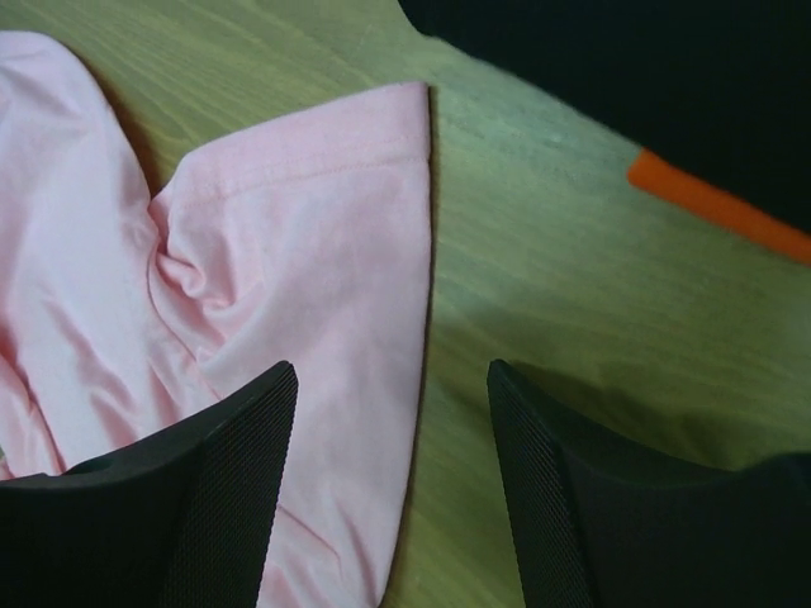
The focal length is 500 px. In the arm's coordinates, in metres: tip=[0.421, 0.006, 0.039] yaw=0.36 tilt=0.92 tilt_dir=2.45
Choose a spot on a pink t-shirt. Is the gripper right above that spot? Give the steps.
Pink t-shirt: at (283, 246)
Where the gripper would land: (426, 359)
Error right in the picture ≈ -0.065 m
Error up in the picture ≈ 0.038 m
Picture right, in the arm's axes = (cos(yaw), sin(yaw)) = (cos(0.36), sin(0.36)) = (0.936, 0.352)
Picture up, in the arm's axes = (-sin(yaw), cos(yaw)) = (-0.352, 0.936)
Move = error right * picture right + error up * picture up = -0.065 * (0.936, 0.352) + 0.038 * (-0.352, 0.936) = (-0.074, 0.013) m
Target = tip + move = (0.421, 0.006) + (-0.074, 0.013) = (0.347, 0.019) m
Length of the move = sqrt((-0.074)^2 + 0.013^2) = 0.075 m
Lined up (within 0.02 m)? 0.075 >= 0.02, so no
